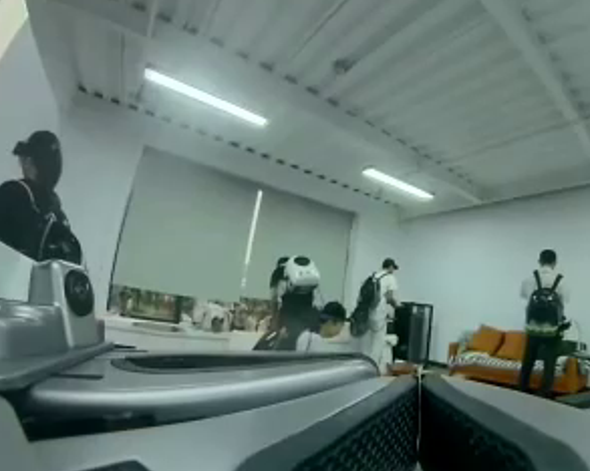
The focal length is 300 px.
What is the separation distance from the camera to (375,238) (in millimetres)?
5265

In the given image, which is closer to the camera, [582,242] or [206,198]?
[582,242]

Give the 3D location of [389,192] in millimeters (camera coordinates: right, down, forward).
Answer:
(1576, -752, 5007)

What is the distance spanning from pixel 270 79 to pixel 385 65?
1065mm

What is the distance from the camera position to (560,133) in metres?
2.16

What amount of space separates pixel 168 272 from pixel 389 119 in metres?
3.34

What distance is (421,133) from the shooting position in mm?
3028

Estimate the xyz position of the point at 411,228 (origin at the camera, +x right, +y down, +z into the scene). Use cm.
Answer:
(206.1, -12.5, 518.7)

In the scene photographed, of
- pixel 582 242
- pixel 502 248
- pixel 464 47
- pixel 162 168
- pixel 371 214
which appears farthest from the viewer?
pixel 371 214

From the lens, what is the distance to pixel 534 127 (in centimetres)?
226.0

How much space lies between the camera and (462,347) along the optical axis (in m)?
3.46

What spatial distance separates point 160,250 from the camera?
4.17 m

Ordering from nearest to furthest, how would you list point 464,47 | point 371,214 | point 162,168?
point 464,47 → point 162,168 → point 371,214

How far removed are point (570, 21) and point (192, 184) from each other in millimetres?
4505

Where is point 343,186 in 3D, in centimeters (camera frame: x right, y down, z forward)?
(78.3, -83.5, 510.9)

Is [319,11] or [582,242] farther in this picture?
[582,242]

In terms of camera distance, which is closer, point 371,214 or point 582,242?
point 582,242

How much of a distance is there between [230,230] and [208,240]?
0.34 m

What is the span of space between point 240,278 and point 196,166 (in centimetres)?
166.9

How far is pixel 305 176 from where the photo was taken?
4.91 meters

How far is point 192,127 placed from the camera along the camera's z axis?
13.629 ft

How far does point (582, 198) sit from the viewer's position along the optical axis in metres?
2.62

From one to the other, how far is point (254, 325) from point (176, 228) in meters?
1.70
